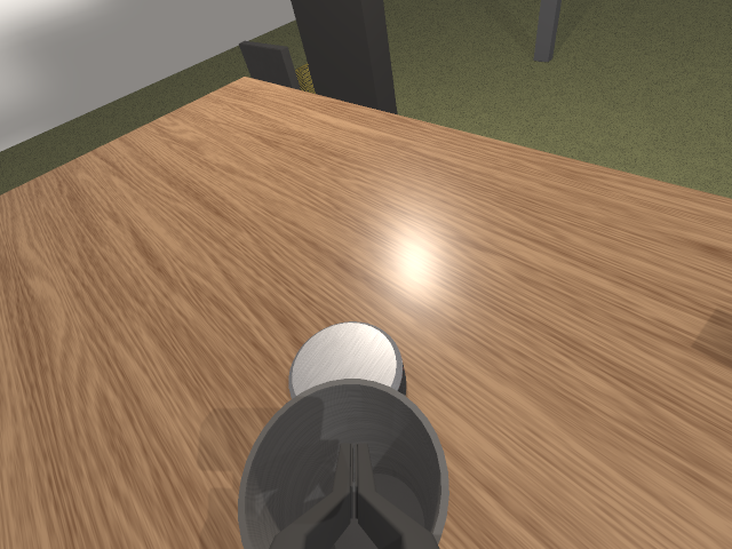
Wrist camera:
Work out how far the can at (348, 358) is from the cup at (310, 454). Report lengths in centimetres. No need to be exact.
It's about 8 cm.

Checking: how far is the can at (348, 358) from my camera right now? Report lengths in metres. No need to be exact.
The camera is 0.28 m from the can at (348, 358).

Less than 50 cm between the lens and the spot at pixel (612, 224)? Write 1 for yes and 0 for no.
1

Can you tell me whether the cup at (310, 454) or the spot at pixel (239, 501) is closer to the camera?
The spot at pixel (239, 501) is closest.

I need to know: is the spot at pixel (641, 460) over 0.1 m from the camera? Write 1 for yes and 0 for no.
1

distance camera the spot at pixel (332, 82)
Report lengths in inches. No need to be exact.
60 in, roughly.

